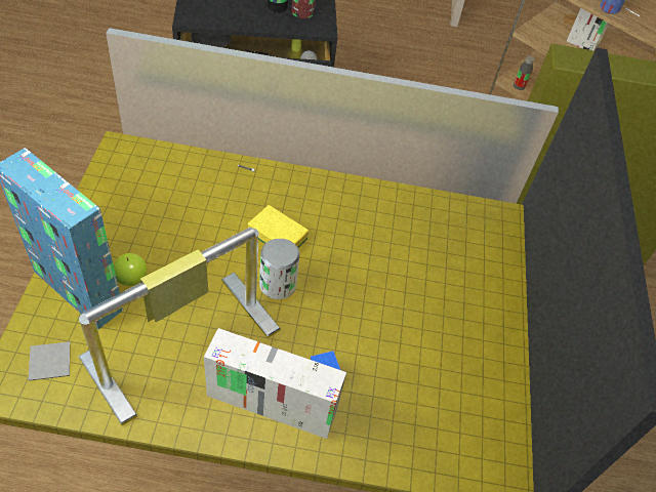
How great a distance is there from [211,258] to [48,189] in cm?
28.1

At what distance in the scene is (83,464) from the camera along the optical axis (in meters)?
2.066

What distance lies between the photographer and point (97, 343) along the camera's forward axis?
1.124 metres

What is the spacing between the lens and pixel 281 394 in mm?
1163

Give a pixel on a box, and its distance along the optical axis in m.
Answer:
(273,382), 1.142 m

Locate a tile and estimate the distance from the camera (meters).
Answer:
[49,361], 1.271 meters

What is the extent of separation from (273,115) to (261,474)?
1075 mm

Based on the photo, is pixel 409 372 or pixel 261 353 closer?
pixel 261 353

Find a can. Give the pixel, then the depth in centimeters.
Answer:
(279, 269), 132.0 centimeters

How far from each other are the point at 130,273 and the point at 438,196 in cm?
70.5

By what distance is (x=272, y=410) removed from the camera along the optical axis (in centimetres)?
122.1

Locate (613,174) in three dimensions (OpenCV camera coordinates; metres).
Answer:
(0.447, -0.112, 1.109)

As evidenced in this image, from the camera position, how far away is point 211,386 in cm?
122.8

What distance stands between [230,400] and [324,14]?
181.2cm

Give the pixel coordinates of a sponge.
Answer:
(278, 227)

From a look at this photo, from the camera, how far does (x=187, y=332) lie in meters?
1.339

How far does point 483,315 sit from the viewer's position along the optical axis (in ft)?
4.697

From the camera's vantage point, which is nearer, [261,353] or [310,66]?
[261,353]

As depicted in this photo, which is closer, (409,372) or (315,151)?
(409,372)

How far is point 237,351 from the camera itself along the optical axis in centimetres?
116.3

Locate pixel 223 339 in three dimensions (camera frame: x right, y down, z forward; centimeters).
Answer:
(-17.2, 15.5, 117.4)
